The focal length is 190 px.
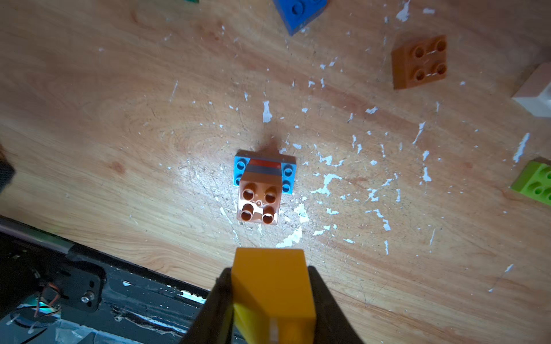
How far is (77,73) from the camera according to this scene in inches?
7.40

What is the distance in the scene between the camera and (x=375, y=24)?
0.168 metres

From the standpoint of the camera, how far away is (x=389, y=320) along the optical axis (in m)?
0.259

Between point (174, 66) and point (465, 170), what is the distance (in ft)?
1.009

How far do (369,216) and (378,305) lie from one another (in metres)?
0.127

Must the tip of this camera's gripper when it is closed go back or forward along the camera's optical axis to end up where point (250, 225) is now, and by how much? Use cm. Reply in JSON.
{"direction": "forward", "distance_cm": 13.2}

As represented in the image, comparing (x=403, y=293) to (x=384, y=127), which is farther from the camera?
(x=403, y=293)

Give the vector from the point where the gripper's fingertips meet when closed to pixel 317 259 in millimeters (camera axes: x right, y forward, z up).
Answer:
(58, 141, -55)

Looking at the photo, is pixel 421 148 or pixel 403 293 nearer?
pixel 421 148

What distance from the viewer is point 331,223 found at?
0.222 m

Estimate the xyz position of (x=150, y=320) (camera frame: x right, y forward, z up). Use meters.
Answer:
(-0.168, 0.273, -0.202)

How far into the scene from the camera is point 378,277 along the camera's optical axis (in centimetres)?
24.1

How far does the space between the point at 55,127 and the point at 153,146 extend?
0.345 feet

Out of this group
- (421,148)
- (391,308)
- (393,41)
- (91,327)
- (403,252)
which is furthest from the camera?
(91,327)

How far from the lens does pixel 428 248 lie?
22.7 cm

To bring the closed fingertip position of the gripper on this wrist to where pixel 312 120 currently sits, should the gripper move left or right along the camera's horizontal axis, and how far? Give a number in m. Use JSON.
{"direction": "right", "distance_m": 0.042}

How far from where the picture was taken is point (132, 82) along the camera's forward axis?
188mm

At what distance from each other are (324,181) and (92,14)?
264 mm

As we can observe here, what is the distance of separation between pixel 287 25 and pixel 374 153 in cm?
13.9

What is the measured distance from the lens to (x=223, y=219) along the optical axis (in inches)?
8.91

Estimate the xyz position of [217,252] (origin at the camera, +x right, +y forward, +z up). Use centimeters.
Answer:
(-6.5, 24.0, -9.8)

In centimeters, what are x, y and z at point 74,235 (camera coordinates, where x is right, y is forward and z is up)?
(-24.3, 24.0, -7.9)

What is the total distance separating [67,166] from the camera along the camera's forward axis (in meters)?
0.216

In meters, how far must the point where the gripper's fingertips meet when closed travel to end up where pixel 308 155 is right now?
0.130

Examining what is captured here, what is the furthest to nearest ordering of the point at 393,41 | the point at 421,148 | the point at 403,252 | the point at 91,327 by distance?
the point at 91,327 > the point at 403,252 > the point at 421,148 > the point at 393,41

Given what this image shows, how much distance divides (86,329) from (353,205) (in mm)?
409

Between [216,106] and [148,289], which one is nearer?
[216,106]
